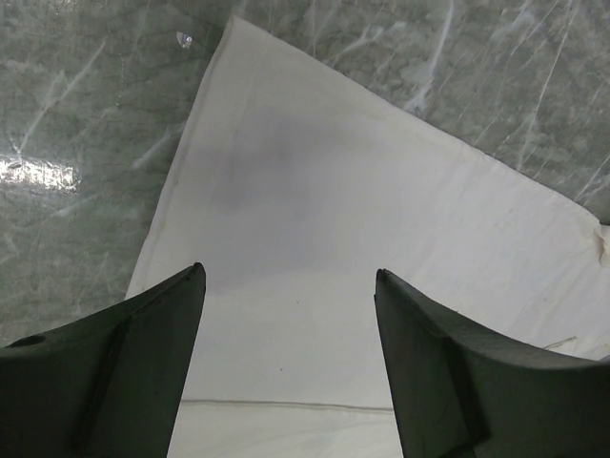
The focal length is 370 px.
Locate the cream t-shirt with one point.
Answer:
(362, 210)

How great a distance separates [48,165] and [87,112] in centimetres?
3.2

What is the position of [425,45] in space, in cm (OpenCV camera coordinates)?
(7.3, -11.2, 22.2)

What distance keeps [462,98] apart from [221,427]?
0.31m

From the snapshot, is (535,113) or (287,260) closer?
(287,260)

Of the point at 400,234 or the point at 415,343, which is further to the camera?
the point at 400,234

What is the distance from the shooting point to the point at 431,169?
0.869 ft

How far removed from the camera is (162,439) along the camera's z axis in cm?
10.9

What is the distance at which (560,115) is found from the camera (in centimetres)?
29.7

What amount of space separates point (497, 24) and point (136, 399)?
278mm

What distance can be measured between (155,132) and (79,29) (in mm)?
51

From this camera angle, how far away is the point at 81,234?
194mm

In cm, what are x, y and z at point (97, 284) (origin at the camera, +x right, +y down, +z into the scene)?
(-11.7, 3.0, 21.0)

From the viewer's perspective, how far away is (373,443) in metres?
0.42

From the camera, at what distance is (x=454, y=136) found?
26.0 centimetres

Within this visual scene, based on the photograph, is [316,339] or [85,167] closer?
[85,167]

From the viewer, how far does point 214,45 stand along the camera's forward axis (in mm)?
179

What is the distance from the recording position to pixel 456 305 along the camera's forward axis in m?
0.36
